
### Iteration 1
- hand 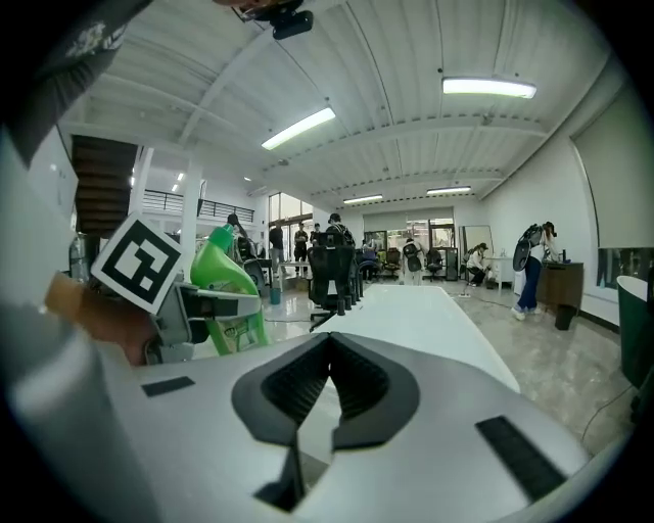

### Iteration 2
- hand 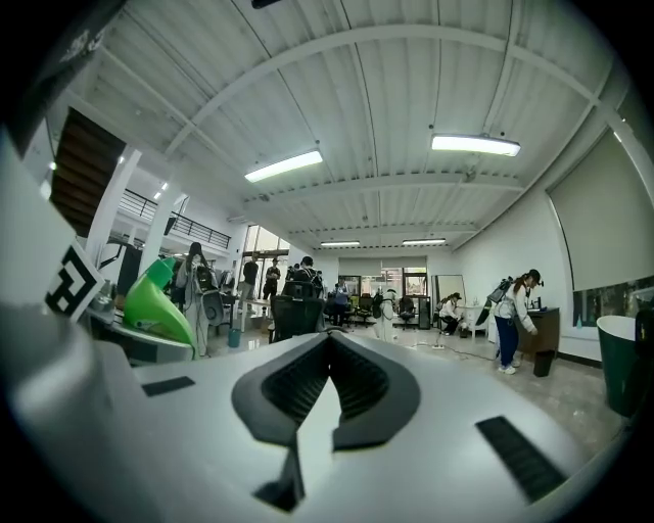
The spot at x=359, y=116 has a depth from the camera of 135 cm.
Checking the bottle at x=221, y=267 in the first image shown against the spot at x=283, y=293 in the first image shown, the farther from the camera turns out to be the spot at x=283, y=293 in the first image shown.
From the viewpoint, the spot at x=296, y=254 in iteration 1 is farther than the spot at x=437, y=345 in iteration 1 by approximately 472 cm.
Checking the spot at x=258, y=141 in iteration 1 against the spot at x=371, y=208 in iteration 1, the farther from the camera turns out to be the spot at x=371, y=208 in iteration 1.
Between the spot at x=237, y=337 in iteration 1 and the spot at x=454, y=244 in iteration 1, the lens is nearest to the spot at x=237, y=337 in iteration 1.
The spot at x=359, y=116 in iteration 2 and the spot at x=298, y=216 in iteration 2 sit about 270 cm from each other.
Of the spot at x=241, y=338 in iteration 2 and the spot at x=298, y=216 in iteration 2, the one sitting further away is the spot at x=298, y=216 in iteration 2.
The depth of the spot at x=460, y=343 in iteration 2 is 249 cm.
